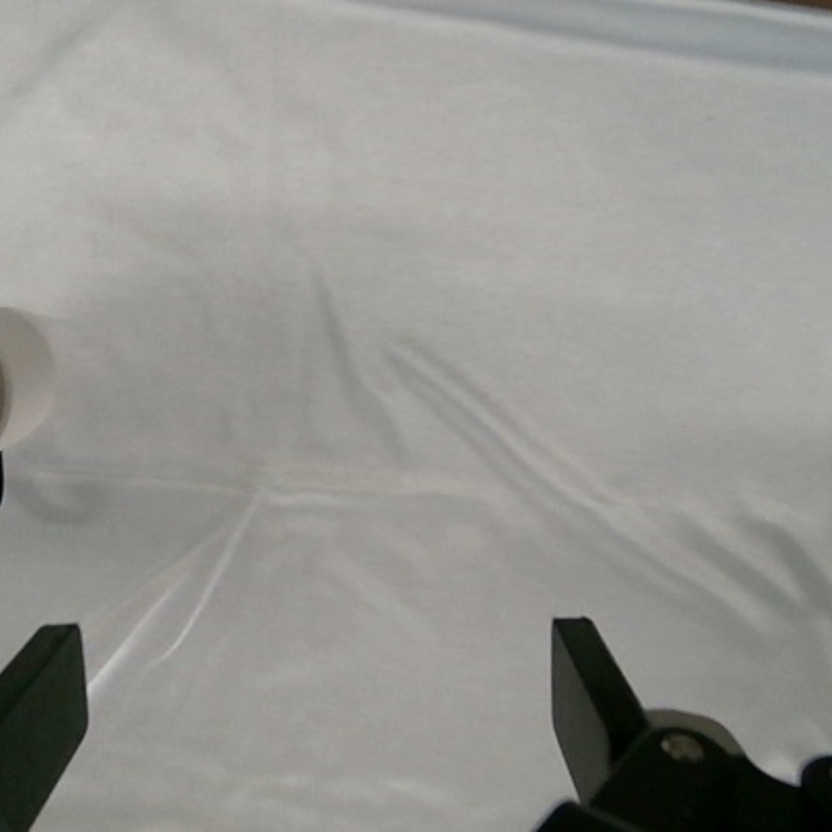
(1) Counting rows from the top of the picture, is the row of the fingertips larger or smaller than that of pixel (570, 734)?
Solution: Smaller.
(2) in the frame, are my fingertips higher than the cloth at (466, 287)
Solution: No.
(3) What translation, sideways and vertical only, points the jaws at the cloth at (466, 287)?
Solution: Right 6.6 centimetres / up 5.7 centimetres.
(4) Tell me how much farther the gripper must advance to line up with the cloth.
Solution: Approx. 29.6 centimetres.
